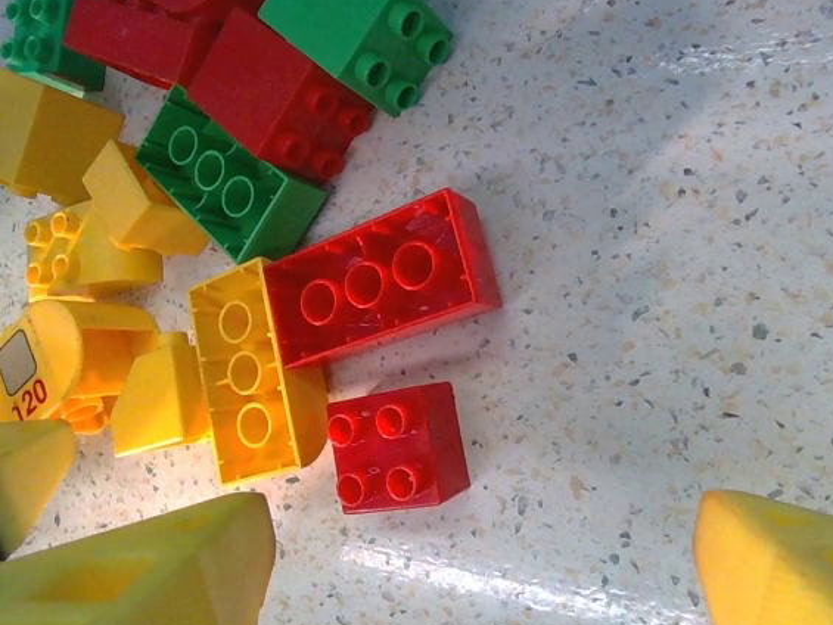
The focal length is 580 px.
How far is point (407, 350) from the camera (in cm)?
17.7
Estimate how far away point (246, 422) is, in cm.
17.2
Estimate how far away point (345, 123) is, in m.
0.18
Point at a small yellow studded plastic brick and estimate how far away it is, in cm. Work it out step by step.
Position in the image: (142, 217)
Opposite edges: (95, 161), (173, 254)
Size in pixels = sqrt((173 - 95)**2 + (254 - 161)**2) = 121 px
True size ~ 3.9 cm
Depth = focal length * true size / size in pixels = 580 * 3.9 / 121 = 18.7 cm
